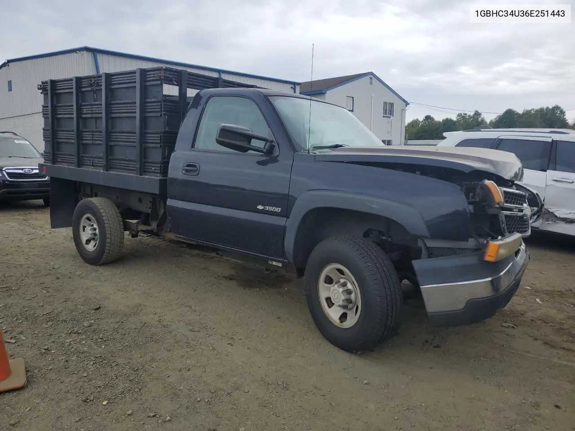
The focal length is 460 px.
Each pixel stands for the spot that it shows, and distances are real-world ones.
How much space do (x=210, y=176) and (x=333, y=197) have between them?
4.62 feet

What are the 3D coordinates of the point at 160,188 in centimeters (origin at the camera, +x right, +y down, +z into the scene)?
(-135, -29, 489)

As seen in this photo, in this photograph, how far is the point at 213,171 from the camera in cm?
439

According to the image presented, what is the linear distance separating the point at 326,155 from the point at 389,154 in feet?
1.67

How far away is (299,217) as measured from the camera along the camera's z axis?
3734mm

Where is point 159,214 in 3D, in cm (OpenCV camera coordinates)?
(-149, -1, 537)

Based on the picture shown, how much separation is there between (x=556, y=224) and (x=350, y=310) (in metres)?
4.93

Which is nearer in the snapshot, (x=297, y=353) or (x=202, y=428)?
(x=202, y=428)

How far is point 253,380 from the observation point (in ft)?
10.4

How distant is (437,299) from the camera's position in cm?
310

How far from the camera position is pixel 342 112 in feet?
16.6

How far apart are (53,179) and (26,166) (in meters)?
4.55

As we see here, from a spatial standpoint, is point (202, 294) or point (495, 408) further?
point (202, 294)

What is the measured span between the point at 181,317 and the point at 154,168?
1.70 m

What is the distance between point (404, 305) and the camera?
15.4 feet

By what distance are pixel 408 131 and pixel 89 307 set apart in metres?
54.6

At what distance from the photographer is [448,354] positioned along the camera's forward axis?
363 centimetres

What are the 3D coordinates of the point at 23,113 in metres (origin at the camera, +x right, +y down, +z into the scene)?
(-12.19, -4.72, 21.34)

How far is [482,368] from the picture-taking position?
3404 mm

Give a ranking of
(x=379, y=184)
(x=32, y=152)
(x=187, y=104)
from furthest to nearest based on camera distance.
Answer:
(x=32, y=152), (x=187, y=104), (x=379, y=184)

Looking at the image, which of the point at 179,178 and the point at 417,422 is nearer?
the point at 417,422

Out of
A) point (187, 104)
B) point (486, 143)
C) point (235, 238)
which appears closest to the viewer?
point (235, 238)

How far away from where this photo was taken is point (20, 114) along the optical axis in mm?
21578
